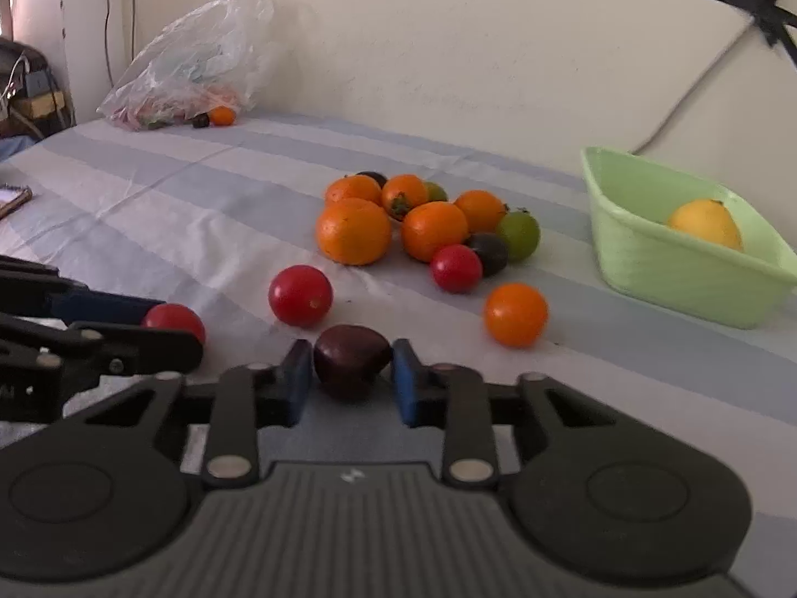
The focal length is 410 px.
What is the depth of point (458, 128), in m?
0.48
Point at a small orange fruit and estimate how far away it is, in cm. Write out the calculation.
Pixel: (434, 225)
Edges: (403, 246), (461, 211)
Size in pixels = √((461 - 403)² + (246 - 211)²) = 68 px
Actual size ≈ 3.8 cm
Depth = focal length · actual size / size in pixels = 410 · 3.8 / 68 = 22.9 cm
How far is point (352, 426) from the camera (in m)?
0.14
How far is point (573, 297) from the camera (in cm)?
20.7
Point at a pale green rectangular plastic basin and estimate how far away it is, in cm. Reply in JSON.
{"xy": [660, 265], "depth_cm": 17.9}
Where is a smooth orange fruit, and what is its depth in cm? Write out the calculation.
Pixel: (354, 230)
Edges: (316, 231), (391, 231)
Size in pixels = 391 - 316 = 75 px
Actual size ≈ 4.2 cm
Depth = focal length · actual size / size in pixels = 410 · 4.2 / 75 = 23.0 cm
